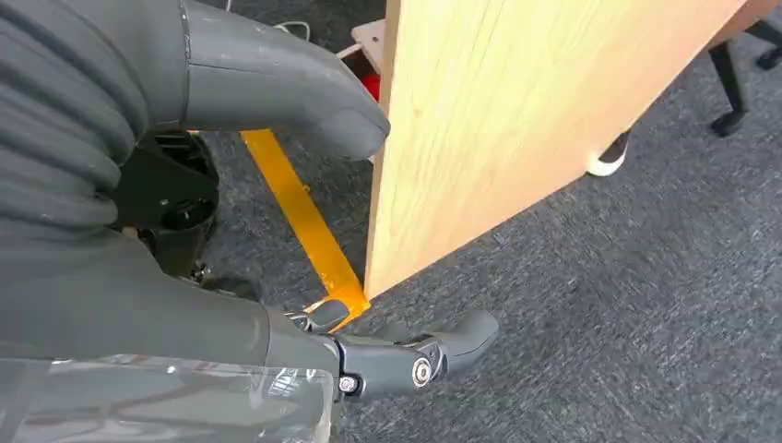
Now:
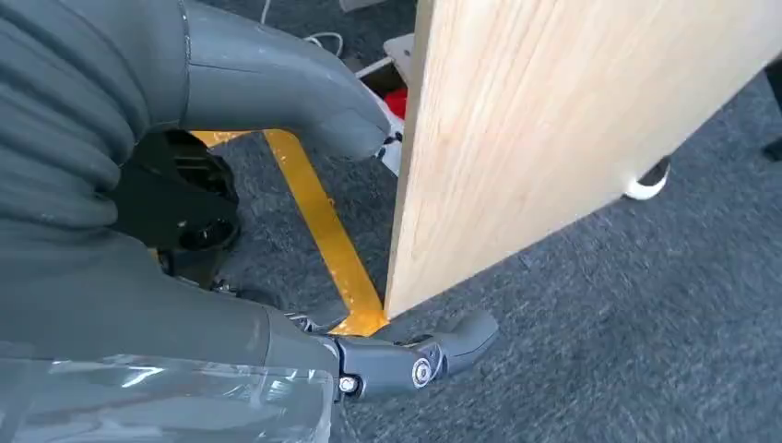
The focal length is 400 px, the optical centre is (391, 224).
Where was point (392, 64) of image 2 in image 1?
[361, 50]
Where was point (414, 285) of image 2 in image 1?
[392, 266]
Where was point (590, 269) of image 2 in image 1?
[558, 242]
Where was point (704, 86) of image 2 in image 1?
[653, 62]
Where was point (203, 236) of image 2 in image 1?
[184, 217]
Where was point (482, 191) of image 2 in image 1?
[454, 164]
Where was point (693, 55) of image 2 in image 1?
[641, 32]
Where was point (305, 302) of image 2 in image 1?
[285, 287]
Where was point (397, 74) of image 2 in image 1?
[367, 60]
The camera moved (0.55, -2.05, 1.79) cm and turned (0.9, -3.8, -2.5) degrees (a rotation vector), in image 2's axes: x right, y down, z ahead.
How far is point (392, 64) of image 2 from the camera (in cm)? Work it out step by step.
Match in image 1: (361, 50)
Lens distortion: small
Without the rotation = (361, 50) rotated by (-0.9, 3.8, 2.5) degrees = (395, 57)
Shift in y = 57 - 64 = -7 px, too small to triangulate
Estimated depth: about 86.2 cm
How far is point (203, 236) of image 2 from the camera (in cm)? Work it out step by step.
Match in image 1: (184, 217)
Lens distortion: small
Without the rotation = (184, 217) rotated by (-0.9, 3.8, 2.5) degrees = (217, 215)
Shift in y = 215 - 236 = -21 px
Pixels from centre = 215 - 224 = -9 px
Depth = (focal length * move down - pixels from centre * move ahead) / shift = (400 * (-2.05) - (-9) * 1.79) / (-21) = (-820 - (-16.11)) / (-21) = -803.89 / (-21) = 38.3 cm
